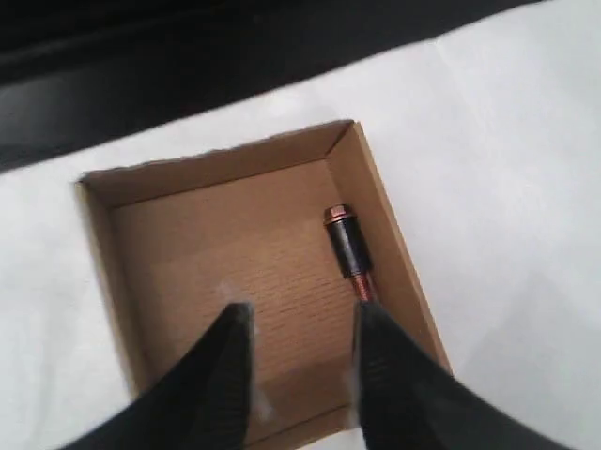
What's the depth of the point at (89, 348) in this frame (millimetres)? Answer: 283 millimetres.
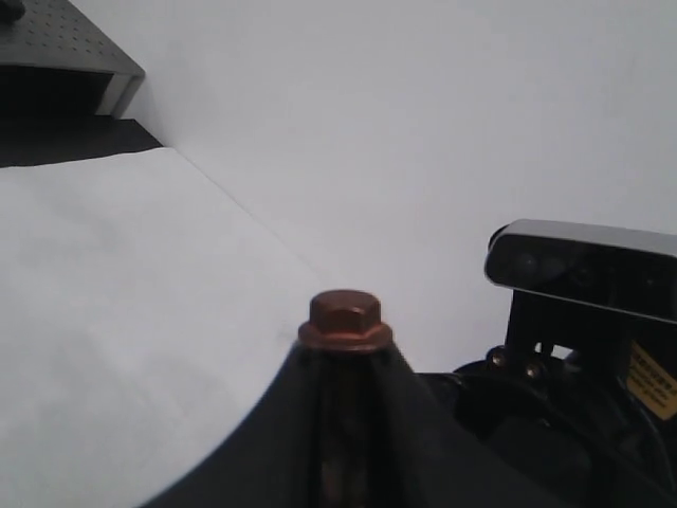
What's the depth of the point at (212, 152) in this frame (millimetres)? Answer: 741 millimetres.
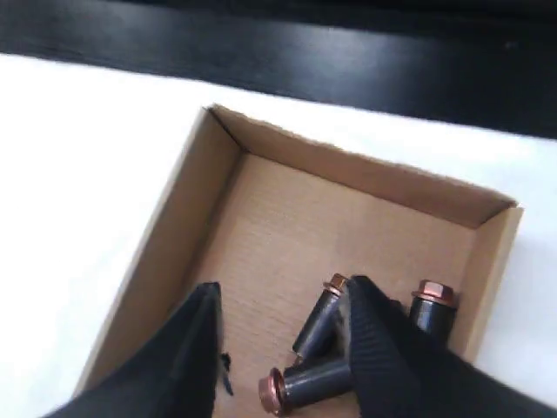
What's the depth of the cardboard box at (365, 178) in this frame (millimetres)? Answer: 206 millimetres.
